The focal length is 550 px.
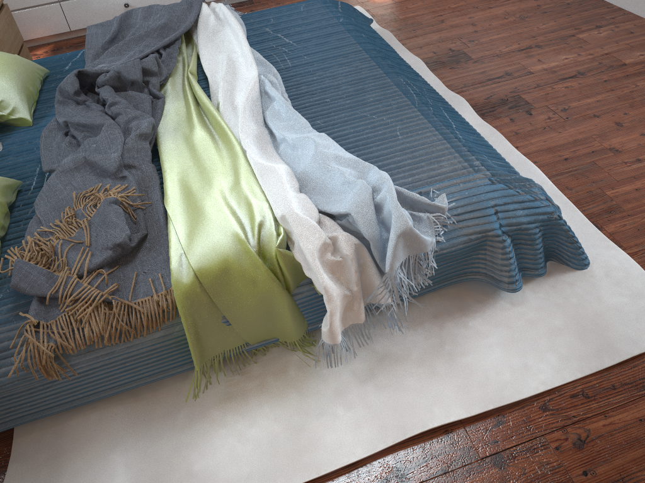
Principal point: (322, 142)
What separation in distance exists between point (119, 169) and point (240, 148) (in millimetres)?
366

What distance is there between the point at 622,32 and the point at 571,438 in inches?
89.4

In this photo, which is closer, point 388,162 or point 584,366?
point 584,366

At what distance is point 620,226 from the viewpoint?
177 cm

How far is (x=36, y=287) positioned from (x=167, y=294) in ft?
1.05

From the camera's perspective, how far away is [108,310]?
1.34 meters

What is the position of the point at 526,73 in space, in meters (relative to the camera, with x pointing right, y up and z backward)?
(0.98, 0.33, -2.64)

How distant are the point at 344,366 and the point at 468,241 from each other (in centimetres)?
47

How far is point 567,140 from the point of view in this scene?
217cm

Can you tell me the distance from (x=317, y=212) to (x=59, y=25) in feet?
9.67

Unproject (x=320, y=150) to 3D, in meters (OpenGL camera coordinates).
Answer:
(-0.01, -0.03, -1.62)

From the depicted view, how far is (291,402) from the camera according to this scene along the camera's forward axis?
140 cm

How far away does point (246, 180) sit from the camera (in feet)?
5.06

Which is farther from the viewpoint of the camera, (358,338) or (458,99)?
(458,99)

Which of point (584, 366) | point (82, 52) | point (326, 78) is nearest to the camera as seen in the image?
point (584, 366)

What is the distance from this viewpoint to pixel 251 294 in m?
1.38

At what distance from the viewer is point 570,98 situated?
2419 mm

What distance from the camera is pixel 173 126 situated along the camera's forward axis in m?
1.90

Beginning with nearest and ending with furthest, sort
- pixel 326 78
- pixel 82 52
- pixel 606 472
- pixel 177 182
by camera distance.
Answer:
pixel 606 472
pixel 177 182
pixel 326 78
pixel 82 52

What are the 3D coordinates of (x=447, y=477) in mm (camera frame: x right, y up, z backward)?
(279, -750, -1226)

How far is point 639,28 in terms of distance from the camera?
289 cm

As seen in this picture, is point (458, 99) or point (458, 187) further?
point (458, 99)

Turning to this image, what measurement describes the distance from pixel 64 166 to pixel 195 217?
0.49 m
